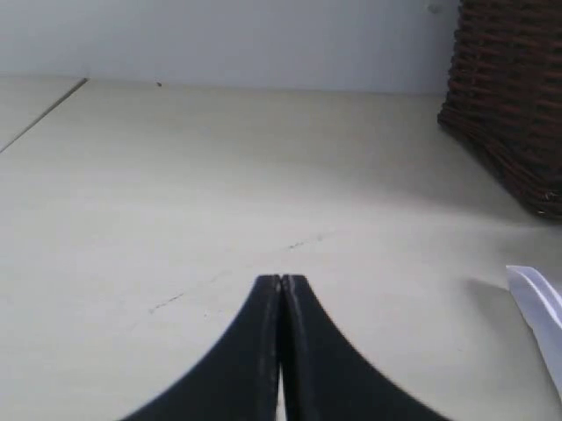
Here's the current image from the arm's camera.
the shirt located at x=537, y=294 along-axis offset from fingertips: 17.4 centimeters
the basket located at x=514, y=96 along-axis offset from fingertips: 33.0 centimeters
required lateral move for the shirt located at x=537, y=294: Right
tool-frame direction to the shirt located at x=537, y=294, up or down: Down
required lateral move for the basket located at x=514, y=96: Right
